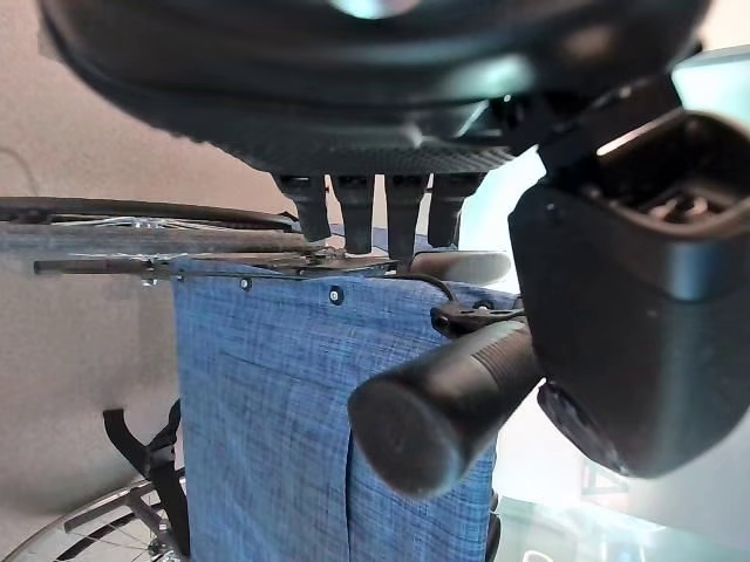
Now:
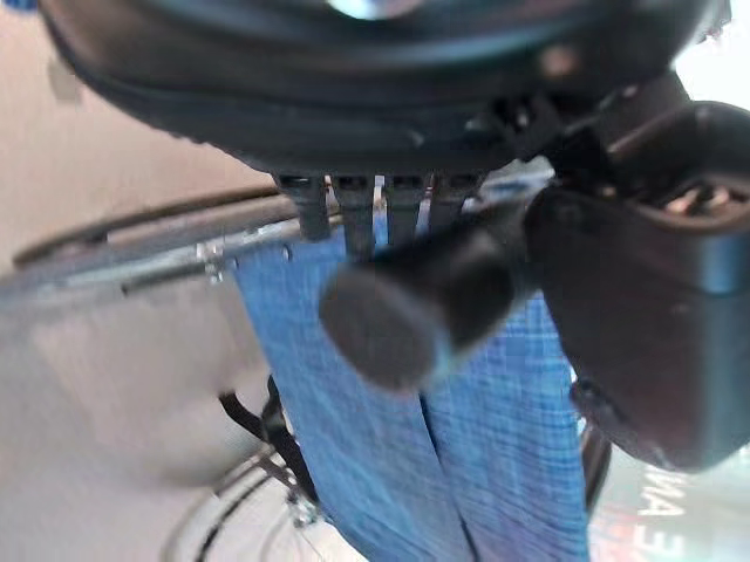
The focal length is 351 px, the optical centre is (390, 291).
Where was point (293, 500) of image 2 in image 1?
[156, 549]
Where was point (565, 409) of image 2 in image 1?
[481, 502]
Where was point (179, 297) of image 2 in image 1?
[96, 290]
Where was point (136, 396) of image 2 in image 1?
[5, 389]
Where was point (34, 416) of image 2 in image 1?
out of view
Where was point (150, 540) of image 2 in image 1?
out of view
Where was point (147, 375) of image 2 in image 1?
[26, 368]
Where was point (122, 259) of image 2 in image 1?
[66, 248]
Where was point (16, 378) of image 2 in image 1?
out of view
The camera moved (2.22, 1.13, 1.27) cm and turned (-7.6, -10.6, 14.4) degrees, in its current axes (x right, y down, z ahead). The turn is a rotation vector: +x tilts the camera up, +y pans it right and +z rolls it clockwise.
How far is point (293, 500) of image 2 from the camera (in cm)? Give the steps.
Same point in image 1: (156, 549)
Lens distortion: small
Without the rotation = (156, 549) rotated by (7.6, 10.6, -14.4) degrees = (307, 501)
Parallax in x = 307 - 293 = 14 px
Pixels from centre = 307 - 390 = -83 px
Depth = (focal length * move right - pixels from centre * move ahead) / parallax = (351 * 2.22 - (-83) * 1.27) / 14 = (779.22 - (-105.41)) / 14 = 884.63 / 14 = 63.2 cm
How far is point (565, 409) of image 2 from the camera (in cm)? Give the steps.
Same point in image 1: (481, 502)
Lens distortion: small
Without the rotation = (481, 502) rotated by (7.6, 10.6, -14.4) degrees = (592, 420)
Parallax in x = 592 - 565 = 27 px
Pixels from centre = 592 - 390 = 202 px
Depth = (focal length * move right - pixels from centre * move ahead) / parallax = (351 * 2.22 - 202 * 1.27) / 27 = (779.22 - 256.54) / 27 = 522.68 / 27 = 19.4 cm
